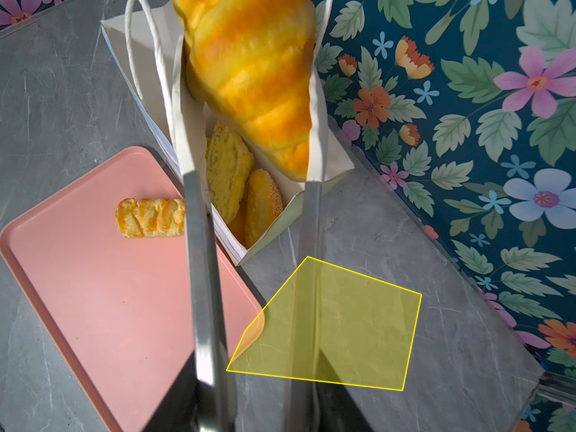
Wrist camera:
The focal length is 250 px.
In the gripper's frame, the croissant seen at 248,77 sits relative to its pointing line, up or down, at 8.9 cm up.
